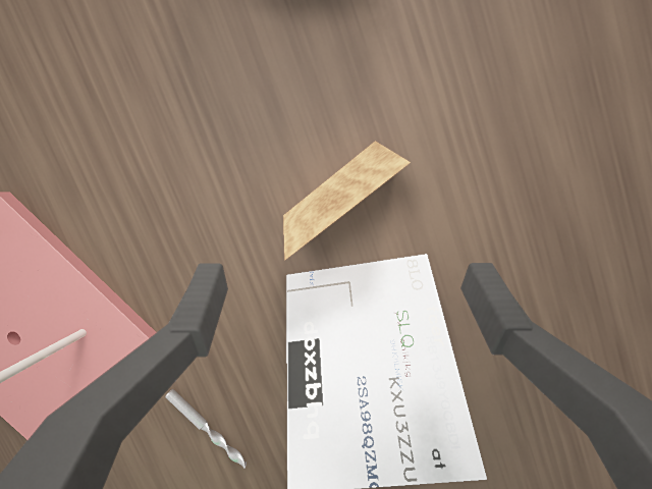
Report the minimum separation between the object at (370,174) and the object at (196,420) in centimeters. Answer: 15.4
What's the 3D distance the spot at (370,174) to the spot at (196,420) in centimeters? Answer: 22.3
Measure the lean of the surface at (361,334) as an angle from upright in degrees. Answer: 48
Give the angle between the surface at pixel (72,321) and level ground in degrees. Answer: 0
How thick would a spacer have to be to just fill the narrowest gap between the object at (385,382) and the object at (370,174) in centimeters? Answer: 2.2
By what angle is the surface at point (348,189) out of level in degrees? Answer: 70
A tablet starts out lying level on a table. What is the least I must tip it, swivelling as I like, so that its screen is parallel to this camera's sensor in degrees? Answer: 11
